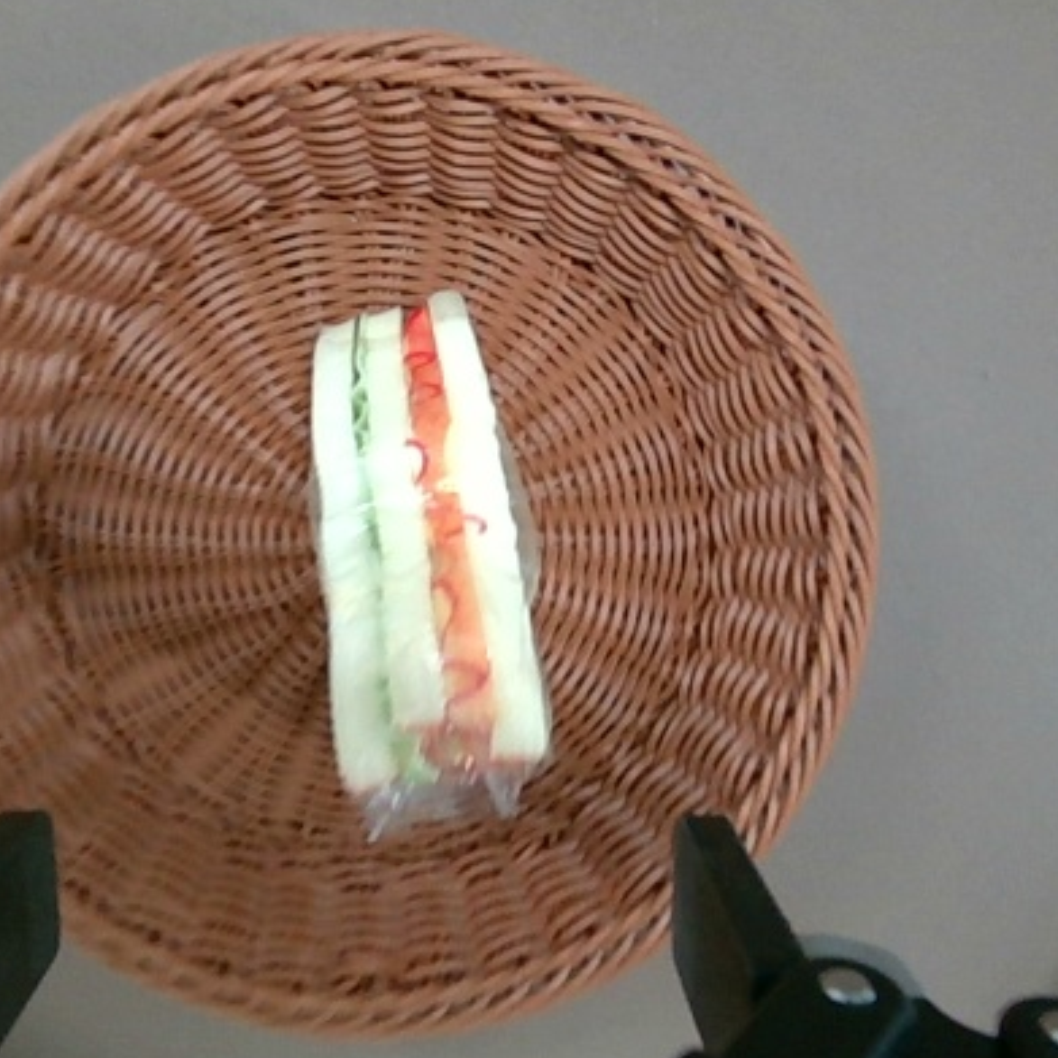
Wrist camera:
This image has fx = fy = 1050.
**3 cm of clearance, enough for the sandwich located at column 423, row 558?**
no

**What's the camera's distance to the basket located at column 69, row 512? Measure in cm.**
approx. 33.8 cm

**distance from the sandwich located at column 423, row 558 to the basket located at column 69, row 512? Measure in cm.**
approx. 14.7 cm

